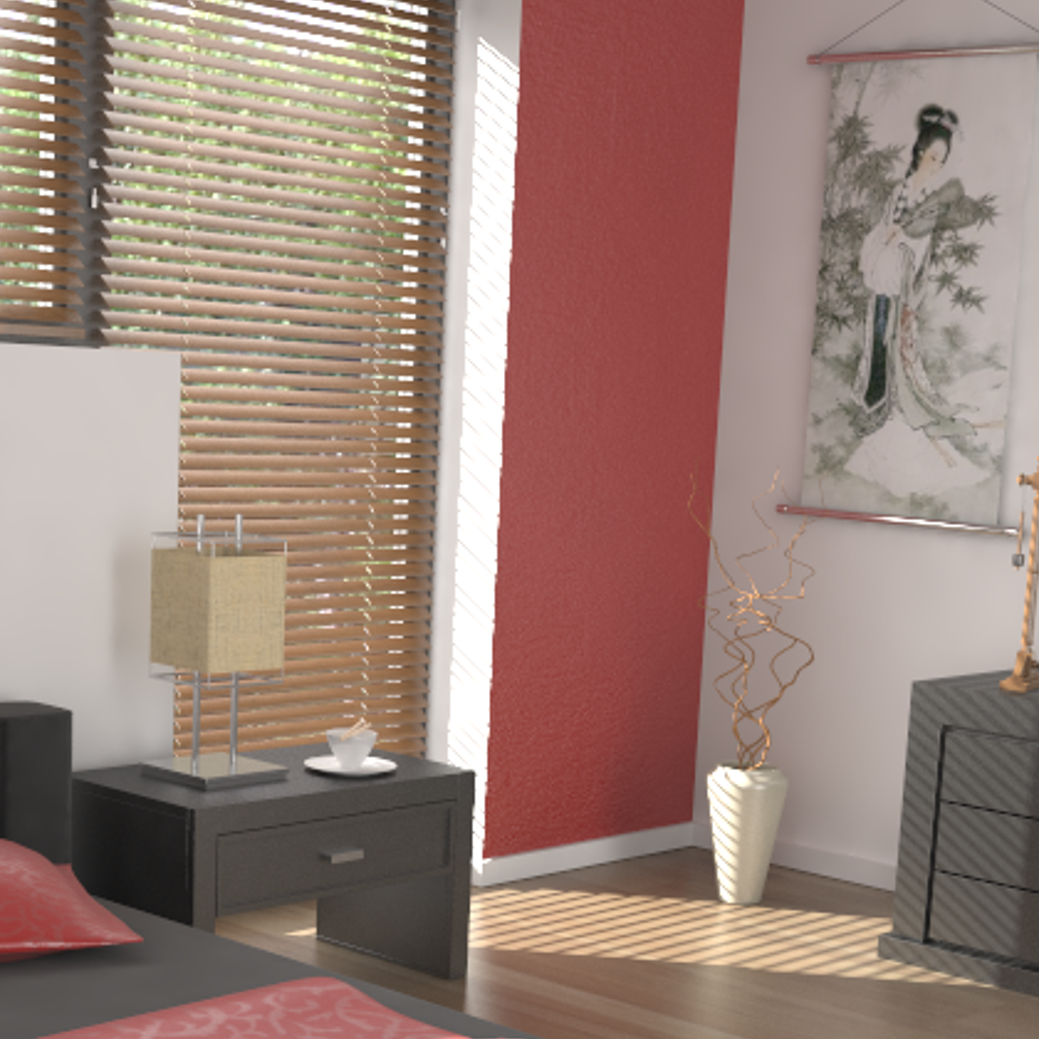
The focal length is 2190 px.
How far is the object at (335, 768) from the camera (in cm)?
427.2
